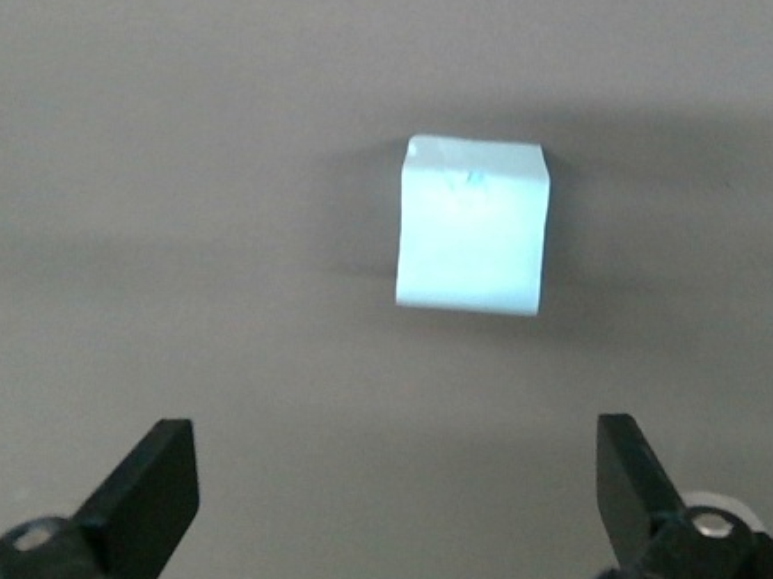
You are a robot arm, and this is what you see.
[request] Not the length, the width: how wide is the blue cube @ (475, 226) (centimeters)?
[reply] about 5.6 cm
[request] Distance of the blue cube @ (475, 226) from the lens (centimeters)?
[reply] about 27.0 cm
